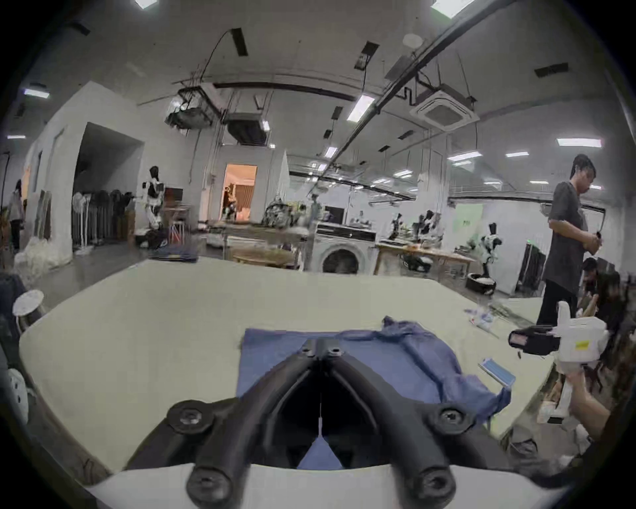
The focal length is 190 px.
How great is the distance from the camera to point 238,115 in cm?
408.6

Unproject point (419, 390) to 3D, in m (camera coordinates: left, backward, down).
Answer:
(-0.250, -0.342, 0.332)

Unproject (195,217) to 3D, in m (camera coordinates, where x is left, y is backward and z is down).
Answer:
(3.932, -5.139, -1.214)

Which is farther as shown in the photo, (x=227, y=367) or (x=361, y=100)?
(x=361, y=100)

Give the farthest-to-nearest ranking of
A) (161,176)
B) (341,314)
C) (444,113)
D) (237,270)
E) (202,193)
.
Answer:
(202,193)
(161,176)
(444,113)
(237,270)
(341,314)

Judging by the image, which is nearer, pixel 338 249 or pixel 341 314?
pixel 341 314

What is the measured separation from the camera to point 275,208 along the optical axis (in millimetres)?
1805

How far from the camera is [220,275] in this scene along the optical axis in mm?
856

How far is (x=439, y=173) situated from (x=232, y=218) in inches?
286.67

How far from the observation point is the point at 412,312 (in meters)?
0.778

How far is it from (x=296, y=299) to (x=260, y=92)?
7.790 m

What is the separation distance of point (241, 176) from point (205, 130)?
84.84 inches

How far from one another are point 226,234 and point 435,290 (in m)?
1.878

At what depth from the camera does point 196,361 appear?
1.102 ft

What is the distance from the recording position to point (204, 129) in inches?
181.57

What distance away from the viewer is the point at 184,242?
361.8 cm

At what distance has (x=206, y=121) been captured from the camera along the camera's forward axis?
4.106 m

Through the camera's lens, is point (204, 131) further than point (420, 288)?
Yes

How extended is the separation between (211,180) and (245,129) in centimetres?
211.3

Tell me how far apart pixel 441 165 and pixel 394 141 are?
3.043m

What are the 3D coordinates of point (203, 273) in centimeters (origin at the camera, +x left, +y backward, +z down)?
(56.6, -81.6, 9.2)

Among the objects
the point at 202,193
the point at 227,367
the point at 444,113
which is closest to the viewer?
the point at 227,367

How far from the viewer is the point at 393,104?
15.995 ft
